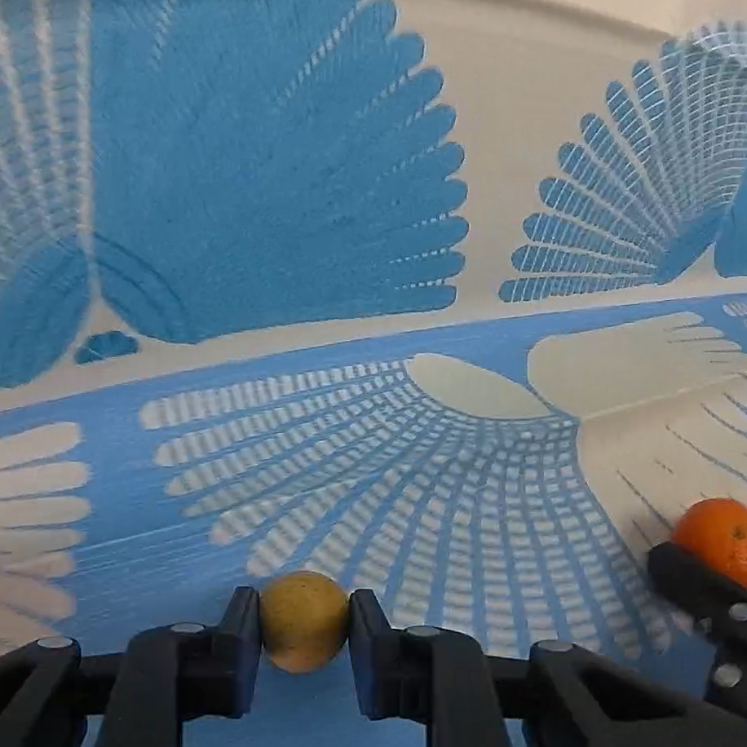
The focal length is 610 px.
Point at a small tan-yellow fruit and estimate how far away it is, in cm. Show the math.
Pixel: (304, 608)
Edge pixels: (302, 571), (307, 671)
Apparent span = √((307 - 302)² + (671 - 571)²) = 100 px
Physical span ≈ 2.4 cm
Distance from the camera = focal length × physical span / apparent span = 610 × 2.4 / 100 = 14.6 cm
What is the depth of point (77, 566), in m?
0.18
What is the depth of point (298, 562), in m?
0.19
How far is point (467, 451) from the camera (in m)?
0.21
